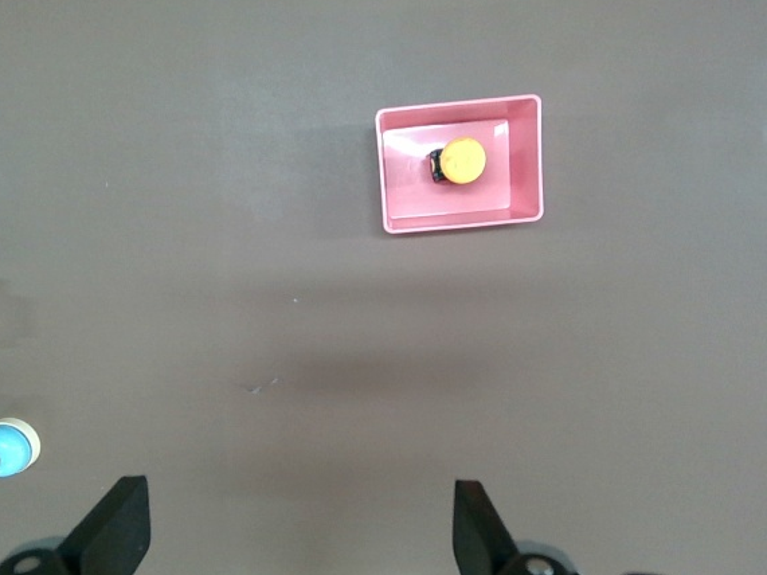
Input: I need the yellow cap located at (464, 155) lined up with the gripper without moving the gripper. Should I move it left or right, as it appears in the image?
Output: left
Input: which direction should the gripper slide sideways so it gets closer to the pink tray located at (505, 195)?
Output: right
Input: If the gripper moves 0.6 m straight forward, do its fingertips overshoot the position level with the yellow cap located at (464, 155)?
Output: yes
